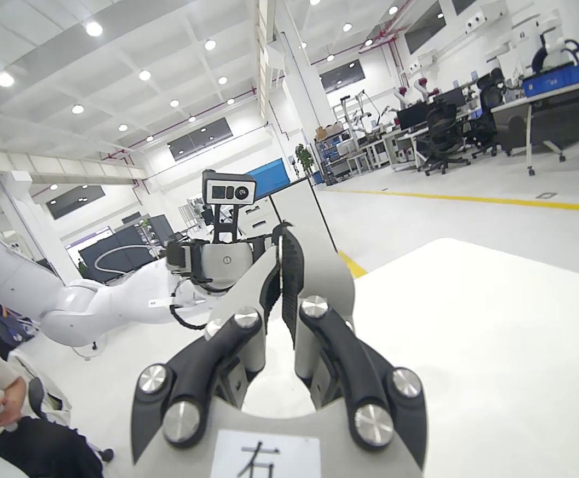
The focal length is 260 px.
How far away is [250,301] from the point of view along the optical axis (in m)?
0.094

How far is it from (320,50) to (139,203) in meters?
5.252

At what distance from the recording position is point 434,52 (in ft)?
18.383

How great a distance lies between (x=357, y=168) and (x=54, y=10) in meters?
5.637

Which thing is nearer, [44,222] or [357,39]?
[44,222]

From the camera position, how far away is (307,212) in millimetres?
2380

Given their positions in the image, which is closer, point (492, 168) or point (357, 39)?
point (492, 168)

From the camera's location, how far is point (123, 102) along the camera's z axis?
4.388 m

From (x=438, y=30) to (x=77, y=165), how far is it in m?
7.925

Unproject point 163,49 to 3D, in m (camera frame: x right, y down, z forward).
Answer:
(-1.849, -2.831, 3.743)

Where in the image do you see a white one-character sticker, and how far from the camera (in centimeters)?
[264,464], 5.0 centimeters

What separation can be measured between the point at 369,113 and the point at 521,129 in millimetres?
3297

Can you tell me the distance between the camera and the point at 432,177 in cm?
412.3

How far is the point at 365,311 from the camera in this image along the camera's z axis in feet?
1.627

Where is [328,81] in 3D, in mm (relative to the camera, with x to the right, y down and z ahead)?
(922, -3641, 6222)

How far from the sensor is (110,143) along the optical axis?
527.1 centimetres

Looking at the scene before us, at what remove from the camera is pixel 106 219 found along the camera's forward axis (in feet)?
17.430

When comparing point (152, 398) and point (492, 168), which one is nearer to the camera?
point (152, 398)
